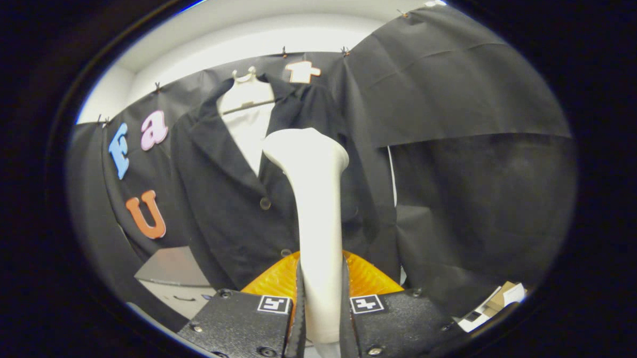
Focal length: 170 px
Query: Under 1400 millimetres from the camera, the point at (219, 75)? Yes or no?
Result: yes
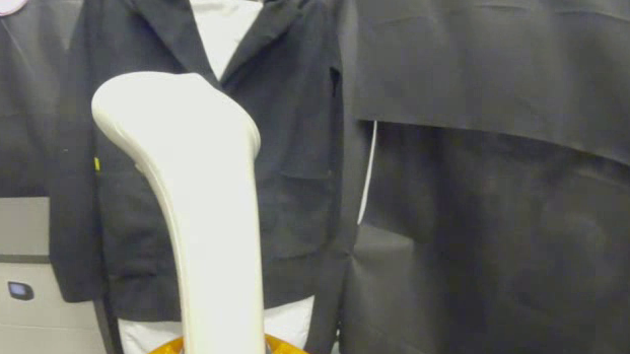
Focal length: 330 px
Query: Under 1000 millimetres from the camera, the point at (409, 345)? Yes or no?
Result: yes
